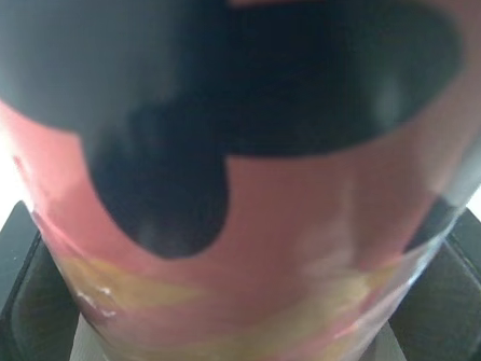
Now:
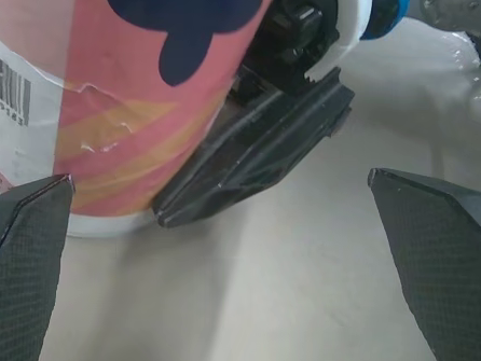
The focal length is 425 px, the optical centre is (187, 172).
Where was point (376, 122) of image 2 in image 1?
out of view
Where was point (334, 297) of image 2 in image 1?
out of view
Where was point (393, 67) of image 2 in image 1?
out of view
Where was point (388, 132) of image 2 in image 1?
out of view
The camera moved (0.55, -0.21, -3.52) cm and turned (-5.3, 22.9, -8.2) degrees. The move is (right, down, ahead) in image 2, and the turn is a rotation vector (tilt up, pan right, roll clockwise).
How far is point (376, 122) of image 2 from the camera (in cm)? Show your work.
In image 1: out of view, so can't triangulate
Depth ~ 22.9 cm
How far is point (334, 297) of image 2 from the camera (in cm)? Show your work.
In image 1: out of view, so can't triangulate
Depth ~ 14.0 cm
